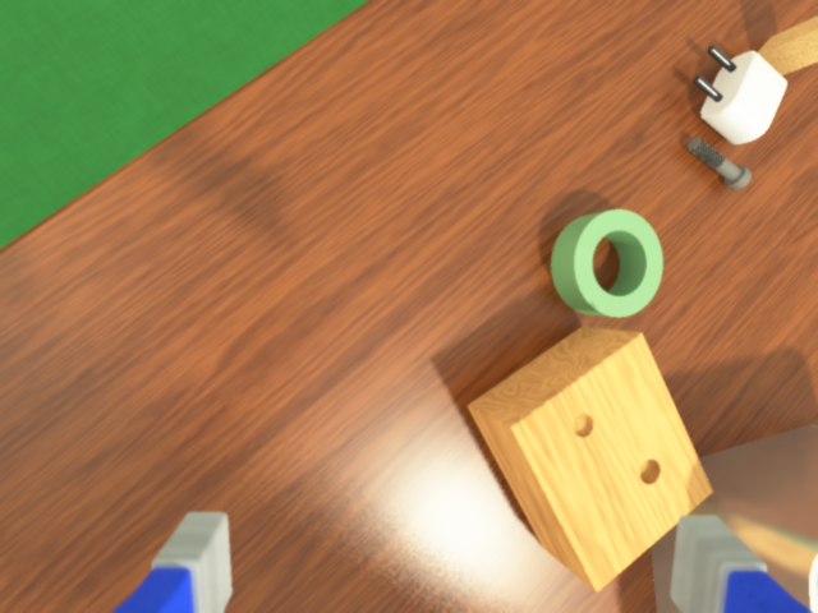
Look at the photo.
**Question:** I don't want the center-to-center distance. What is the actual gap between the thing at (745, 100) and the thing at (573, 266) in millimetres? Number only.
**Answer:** 76

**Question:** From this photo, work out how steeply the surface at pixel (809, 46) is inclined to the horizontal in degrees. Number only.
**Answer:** 90

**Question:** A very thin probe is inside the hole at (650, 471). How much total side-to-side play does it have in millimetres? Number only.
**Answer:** 12

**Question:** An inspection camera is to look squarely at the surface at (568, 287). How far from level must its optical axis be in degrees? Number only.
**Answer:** 0

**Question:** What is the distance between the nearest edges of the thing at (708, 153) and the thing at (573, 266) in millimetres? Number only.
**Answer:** 58

